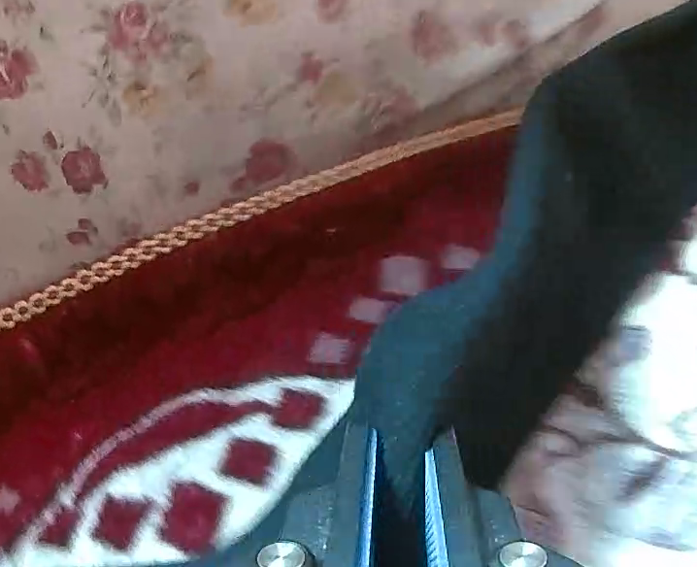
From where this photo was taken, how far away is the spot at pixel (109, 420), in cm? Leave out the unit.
24.3
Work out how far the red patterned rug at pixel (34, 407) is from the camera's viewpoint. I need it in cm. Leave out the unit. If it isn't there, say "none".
24.7
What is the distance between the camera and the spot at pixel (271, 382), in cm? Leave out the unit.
25.6
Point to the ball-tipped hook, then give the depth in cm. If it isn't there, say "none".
none
